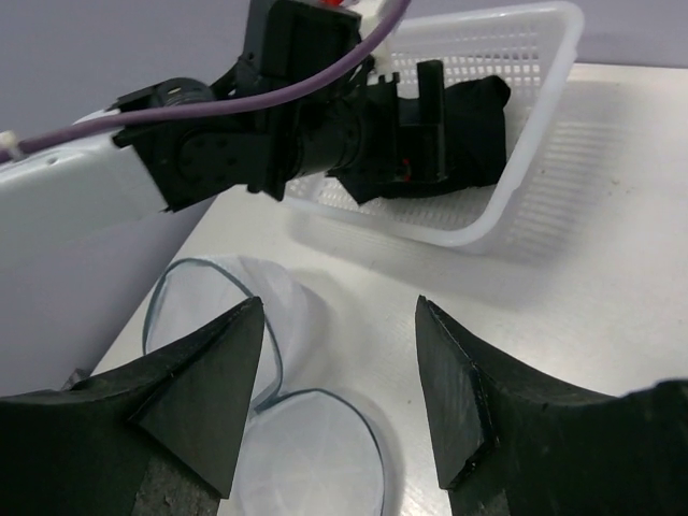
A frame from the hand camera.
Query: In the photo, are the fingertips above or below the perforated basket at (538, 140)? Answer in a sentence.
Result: In the photo, the fingertips are below the perforated basket at (538, 140).
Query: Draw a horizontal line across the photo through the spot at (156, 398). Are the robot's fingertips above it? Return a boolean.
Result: True.
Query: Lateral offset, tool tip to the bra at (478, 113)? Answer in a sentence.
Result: The lateral shift required before the jaws line up with the bra at (478, 113) is 13.3 cm to the right.
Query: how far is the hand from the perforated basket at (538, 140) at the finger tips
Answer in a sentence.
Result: The distance from the fingertips to the perforated basket at (538, 140) is 27.1 cm.
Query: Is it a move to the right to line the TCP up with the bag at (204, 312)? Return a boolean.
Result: false
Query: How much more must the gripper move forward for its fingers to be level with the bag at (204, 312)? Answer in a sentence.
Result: Moving straight along its axis, the tool tip reaches the level of the bag at (204, 312) after 16.8 cm.
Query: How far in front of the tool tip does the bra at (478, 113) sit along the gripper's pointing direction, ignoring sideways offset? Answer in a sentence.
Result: The along-axis distance from the fingertips to the bra at (478, 113) works out to 31.2 cm.
